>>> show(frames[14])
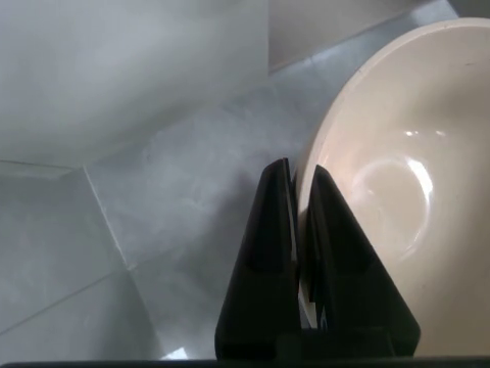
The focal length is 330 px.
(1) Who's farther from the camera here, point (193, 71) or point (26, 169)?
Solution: point (26, 169)
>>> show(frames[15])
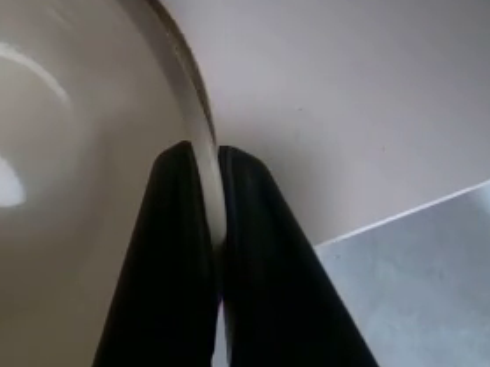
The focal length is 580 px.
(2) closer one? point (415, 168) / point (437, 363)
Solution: point (415, 168)
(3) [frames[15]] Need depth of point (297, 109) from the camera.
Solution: 0.163 m
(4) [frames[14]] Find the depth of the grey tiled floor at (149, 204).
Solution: 0.712 m
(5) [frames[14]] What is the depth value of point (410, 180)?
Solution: 0.160 m
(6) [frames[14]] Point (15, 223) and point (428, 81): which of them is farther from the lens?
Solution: point (15, 223)
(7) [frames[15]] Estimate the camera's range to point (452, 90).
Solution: 0.155 m
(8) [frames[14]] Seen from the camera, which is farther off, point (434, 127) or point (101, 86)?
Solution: point (101, 86)
